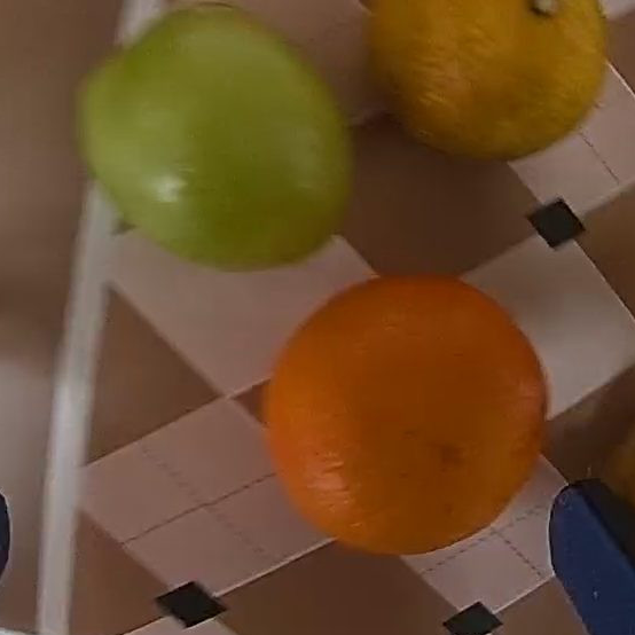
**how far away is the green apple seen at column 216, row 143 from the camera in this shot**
Approx. 14.5 cm

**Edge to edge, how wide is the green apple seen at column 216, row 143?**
Approx. 5.3 cm

